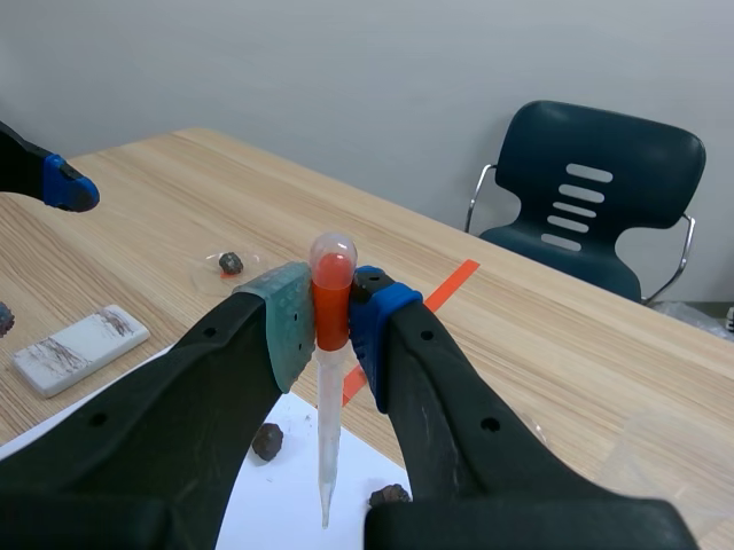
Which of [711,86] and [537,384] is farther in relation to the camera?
[711,86]

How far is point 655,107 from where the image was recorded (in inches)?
44.65

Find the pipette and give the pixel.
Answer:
[330,435]

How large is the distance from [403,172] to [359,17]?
40.5 centimetres

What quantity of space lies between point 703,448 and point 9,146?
1.574ft

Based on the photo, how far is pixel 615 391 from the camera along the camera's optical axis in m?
0.46

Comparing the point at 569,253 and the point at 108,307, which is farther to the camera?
the point at 569,253

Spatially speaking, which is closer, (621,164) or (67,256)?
(67,256)

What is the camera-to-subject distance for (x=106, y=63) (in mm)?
969

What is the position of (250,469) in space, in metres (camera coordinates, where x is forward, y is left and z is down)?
(0.358, 0.099, 0.158)

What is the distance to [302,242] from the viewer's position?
2.055 feet

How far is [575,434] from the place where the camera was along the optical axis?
16.31 inches

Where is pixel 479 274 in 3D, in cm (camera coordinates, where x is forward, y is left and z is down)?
(60.4, -14.3, 0.2)

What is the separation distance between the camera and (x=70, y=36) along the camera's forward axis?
92.8 cm

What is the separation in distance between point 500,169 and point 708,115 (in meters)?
0.56

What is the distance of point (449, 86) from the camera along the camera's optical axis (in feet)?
3.62

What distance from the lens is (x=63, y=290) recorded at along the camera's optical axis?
502 mm

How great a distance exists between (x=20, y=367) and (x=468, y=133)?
1.07m
